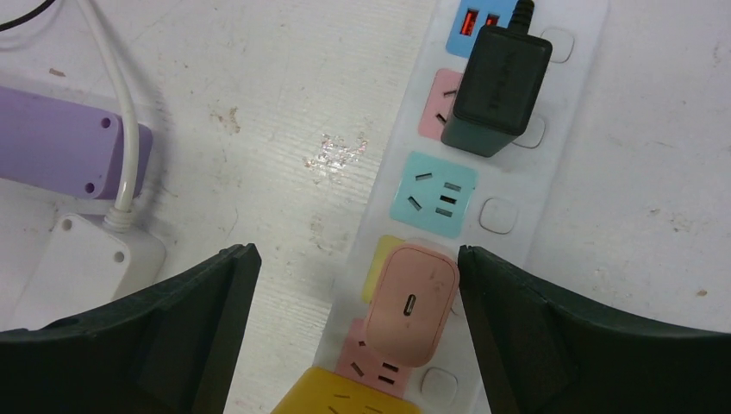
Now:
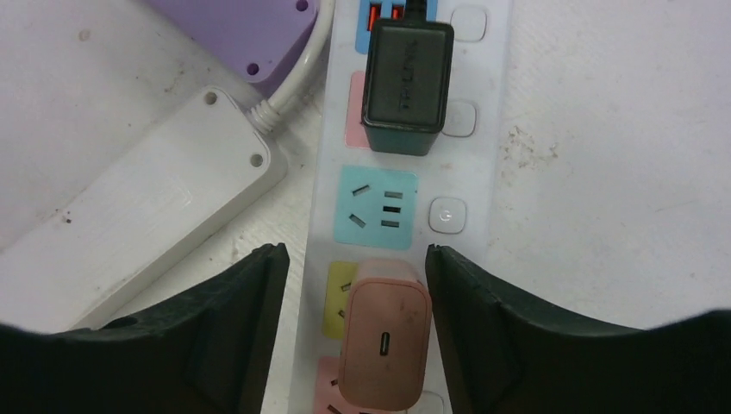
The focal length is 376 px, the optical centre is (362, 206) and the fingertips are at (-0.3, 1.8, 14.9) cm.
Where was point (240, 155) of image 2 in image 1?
[103, 259]
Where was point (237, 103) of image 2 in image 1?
[90, 218]
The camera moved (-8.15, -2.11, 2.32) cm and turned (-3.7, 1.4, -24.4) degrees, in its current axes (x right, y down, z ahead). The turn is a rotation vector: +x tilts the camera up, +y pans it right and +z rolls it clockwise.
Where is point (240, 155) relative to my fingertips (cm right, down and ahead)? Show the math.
In image 1: (103, 259)
Lens distortion: small
With the camera's turn undone = (103, 259) rotated by (3.7, -1.4, 24.4) degrees = (95, 120)
Shift in x = 95 - 240 = -145 px
Pixels from centre = 95 - 362 = -267 px
Depth = (focal length * move right - pixels from centre * move ahead) / shift = (376 * (-8.15) - (-267) * 2.32) / (-145) = (-3064.4 - (-619.44)) / (-145) = -2444.96 / (-145) = 16.9 cm
Right of the camera = (x - centre x) * depth / focal length = (240 - 362) * 16.9 / 376 = -5.5 cm
Down from the camera = (y - centre y) * depth / focal length = (155 - 206) * 16.9 / 376 = -2.3 cm
From the fingertips = (right, down, depth) - fingertips = (-5.5, -2.3, 16.9) - (-0.3, 1.8, 14.9) = (-5.2, -4.1, 2.0) cm
Would closing now pinch that exact spot? no
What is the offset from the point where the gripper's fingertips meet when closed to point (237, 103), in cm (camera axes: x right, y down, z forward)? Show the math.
In image 1: (90, 218)
Lens distortion: small
With the camera's turn undone = (90, 218) rotated by (3.7, -1.4, 24.4) degrees = (98, 76)
Shift in x = 98 - 237 = -139 px
Pixels from centre = 98 - 362 = -264 px
Depth = (focal length * move right - pixels from centre * move ahead) / shift = (376 * (-8.15) - (-264) * 2.32) / (-139) = (-3064.4 - (-612.48)) / (-139) = -2451.92 / (-139) = 17.6 cm
Right of the camera = (x - centre x) * depth / focal length = (237 - 362) * 17.6 / 376 = -5.9 cm
Down from the camera = (y - centre y) * depth / focal length = (103 - 206) * 17.6 / 376 = -4.8 cm
From the fingertips = (right, down, depth) - fingertips = (-5.9, -4.8, 17.6) - (-0.3, 1.8, 14.9) = (-5.6, -6.6, 2.7) cm
Would closing now pinch that exact spot? no
